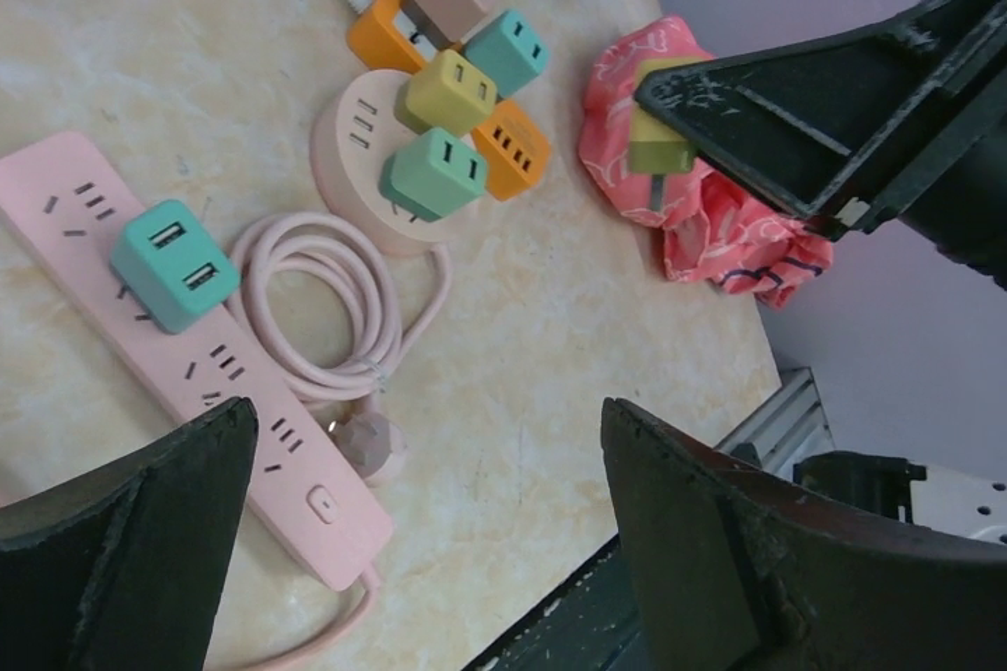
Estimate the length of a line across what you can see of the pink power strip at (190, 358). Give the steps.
Physical size ≈ 4.4 cm
Endpoints: (151, 391), (234, 322)
Size in the image = √((234 − 151)² + (391 − 322)²) = 108 px
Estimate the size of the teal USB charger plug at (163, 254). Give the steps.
Physical size ≈ 4.0 cm
Endpoints: (135, 219), (208, 311)
Size in the image = √((208 − 135)² + (311 − 219)²) = 117 px
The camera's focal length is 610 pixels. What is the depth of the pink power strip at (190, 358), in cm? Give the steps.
Distance = focal length × physical size ÷ size in the image = 610 × 4.4 ÷ 108 = 24.9 cm
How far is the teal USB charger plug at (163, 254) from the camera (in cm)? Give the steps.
Distance = focal length × physical size ÷ size in the image = 610 × 4.0 ÷ 117 = 20.9 cm
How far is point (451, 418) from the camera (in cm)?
37.7
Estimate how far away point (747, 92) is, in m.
0.221
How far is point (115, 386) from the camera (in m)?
0.263
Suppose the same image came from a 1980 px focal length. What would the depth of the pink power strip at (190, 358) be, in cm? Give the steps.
Distance = focal length × physical size ÷ size in the image = 1980 × 4.4 ÷ 108 = 80.7 cm
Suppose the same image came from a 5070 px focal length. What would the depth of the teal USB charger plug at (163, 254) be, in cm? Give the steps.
Distance = focal length × physical size ÷ size in the image = 5070 × 4.0 ÷ 117 = 173.3 cm
